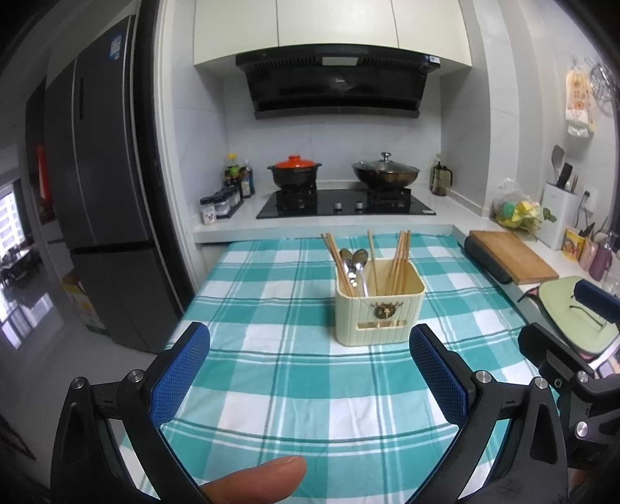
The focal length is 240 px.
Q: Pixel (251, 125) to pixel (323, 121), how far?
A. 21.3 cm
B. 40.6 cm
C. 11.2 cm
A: B
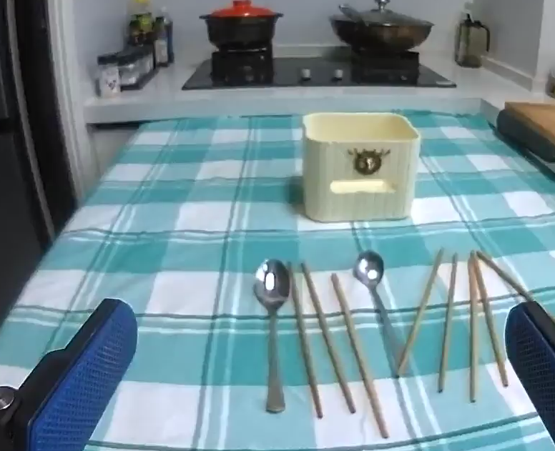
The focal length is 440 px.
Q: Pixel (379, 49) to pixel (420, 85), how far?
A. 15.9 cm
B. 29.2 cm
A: A
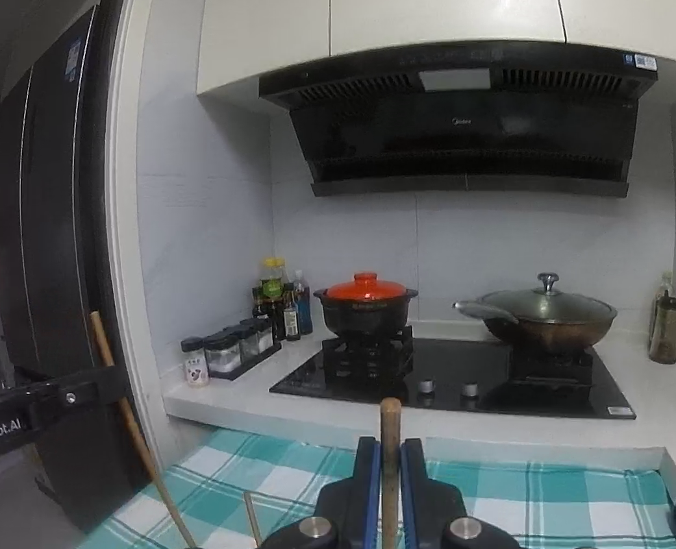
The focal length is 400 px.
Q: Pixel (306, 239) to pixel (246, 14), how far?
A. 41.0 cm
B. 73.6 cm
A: B
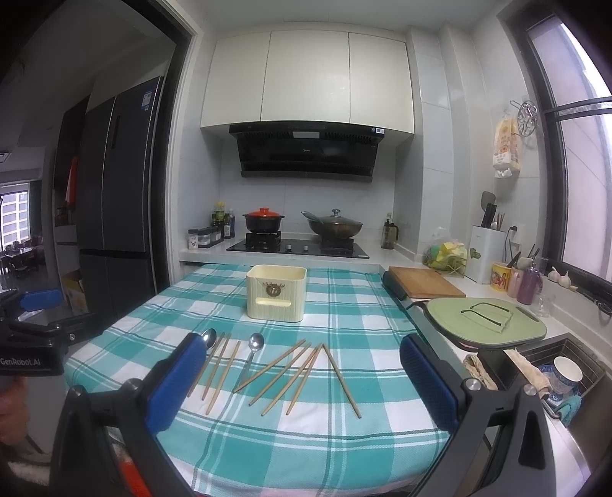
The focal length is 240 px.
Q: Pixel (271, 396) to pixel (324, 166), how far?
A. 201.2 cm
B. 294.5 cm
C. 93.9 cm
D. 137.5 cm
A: D
